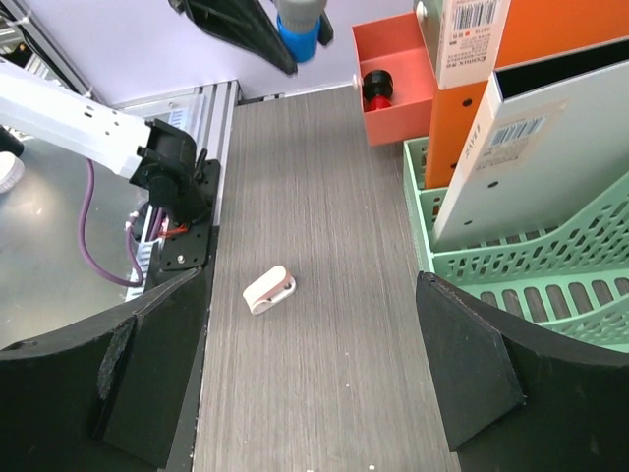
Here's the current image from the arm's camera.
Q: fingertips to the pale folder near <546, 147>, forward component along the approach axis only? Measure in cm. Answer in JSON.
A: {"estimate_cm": 11.9}
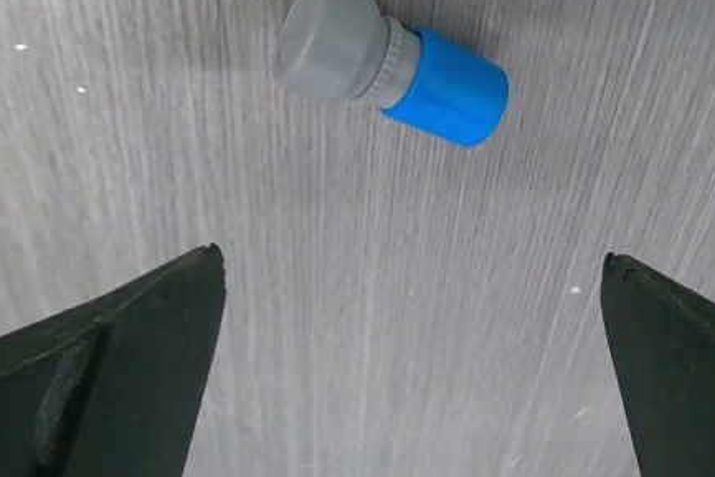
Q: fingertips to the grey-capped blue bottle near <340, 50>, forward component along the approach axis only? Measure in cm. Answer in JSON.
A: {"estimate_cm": 4.9}
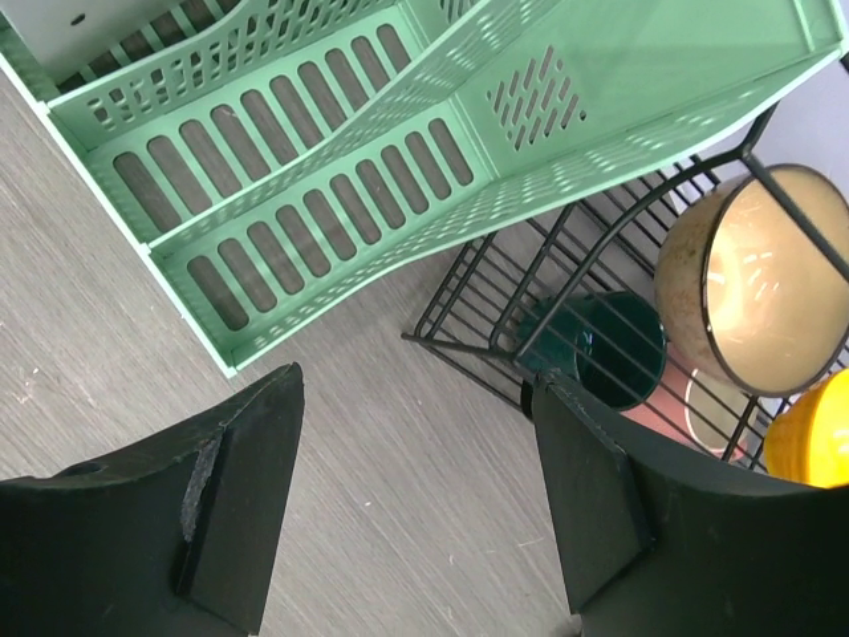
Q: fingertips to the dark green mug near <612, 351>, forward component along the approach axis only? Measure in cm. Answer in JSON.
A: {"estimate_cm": 16.8}
